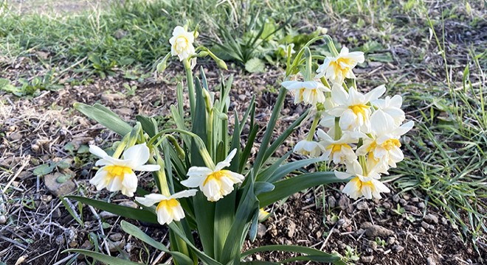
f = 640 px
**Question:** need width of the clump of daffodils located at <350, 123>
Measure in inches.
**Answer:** Approx. 3 inches.

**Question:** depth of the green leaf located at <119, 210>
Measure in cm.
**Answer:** Approx. 45 centimetres.

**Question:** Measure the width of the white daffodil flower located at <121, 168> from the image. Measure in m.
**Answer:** Approx. 0.04 metres.

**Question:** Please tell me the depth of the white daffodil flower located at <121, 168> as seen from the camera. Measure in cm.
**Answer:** Approx. 38 centimetres.

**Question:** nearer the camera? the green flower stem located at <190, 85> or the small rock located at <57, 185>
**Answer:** The green flower stem.

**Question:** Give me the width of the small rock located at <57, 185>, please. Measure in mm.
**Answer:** Approx. 29 millimetres.

